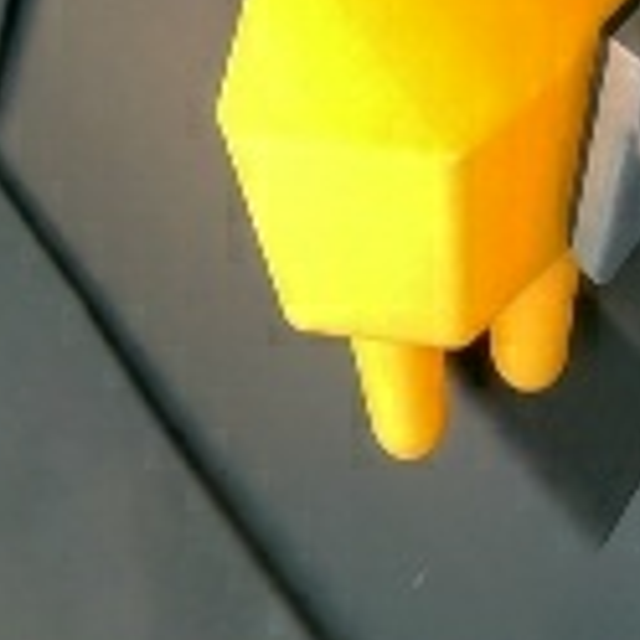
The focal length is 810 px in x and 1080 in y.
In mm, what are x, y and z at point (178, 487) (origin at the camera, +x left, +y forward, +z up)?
(55, 334, -49)

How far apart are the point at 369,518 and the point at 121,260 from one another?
0.137 metres

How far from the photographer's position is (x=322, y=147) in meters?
0.109

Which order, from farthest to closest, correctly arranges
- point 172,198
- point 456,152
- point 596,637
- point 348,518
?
point 172,198, point 348,518, point 596,637, point 456,152

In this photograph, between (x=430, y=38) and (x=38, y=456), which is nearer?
(x=430, y=38)

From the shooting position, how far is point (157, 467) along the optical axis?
1.108 feet

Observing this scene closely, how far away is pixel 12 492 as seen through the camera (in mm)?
343

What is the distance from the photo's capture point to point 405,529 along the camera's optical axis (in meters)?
0.288

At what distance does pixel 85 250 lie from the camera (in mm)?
366

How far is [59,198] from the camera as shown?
0.371 meters

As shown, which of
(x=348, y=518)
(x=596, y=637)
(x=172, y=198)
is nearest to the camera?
(x=596, y=637)

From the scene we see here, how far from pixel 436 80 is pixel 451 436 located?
173mm

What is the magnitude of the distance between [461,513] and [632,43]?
0.617ft

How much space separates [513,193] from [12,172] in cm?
32.1

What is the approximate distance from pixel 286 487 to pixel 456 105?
226 millimetres

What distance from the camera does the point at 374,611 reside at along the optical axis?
0.997 ft

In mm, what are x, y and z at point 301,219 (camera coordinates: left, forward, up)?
(2, 120, 11)

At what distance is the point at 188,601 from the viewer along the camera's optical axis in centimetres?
32.2

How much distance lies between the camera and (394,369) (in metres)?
0.161

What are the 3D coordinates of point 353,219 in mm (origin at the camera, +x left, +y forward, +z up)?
(-5, 117, 11)

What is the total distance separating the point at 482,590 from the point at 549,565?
0.088 ft

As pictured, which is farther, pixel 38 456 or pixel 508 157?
pixel 38 456

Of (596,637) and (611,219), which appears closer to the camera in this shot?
(611,219)
